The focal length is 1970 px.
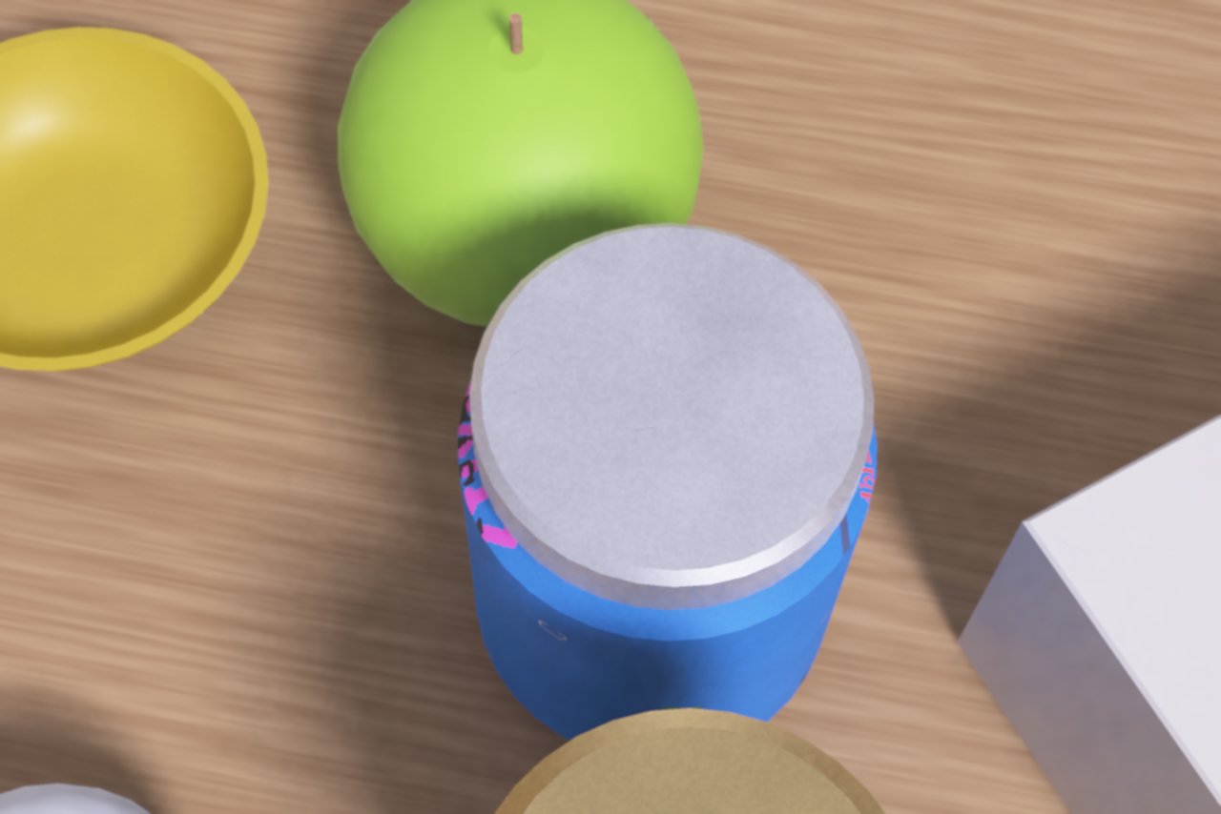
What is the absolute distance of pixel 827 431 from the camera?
0.327 meters

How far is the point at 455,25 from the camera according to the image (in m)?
0.398

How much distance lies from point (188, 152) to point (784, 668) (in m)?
0.191

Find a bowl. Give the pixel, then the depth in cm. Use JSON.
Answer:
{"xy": [117, 194], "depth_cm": 45.7}

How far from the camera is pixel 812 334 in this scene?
0.335m

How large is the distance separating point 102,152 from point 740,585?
0.713 feet

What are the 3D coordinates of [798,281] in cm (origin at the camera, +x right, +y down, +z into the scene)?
(3.3, -2.2, 34.0)

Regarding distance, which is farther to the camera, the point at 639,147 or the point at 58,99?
the point at 58,99

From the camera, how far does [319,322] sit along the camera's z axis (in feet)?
1.469

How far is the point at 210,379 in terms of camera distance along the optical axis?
1.447 feet

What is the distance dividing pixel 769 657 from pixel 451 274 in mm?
106

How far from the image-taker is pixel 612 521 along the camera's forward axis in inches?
12.59

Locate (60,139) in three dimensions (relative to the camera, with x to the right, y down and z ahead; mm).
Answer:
(-129, -63, 461)

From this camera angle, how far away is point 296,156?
46.7cm

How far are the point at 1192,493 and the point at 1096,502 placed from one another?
0.71 inches

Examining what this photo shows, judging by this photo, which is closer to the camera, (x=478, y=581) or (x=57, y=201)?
(x=478, y=581)

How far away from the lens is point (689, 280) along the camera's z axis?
34.0 cm

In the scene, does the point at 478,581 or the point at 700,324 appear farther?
the point at 478,581
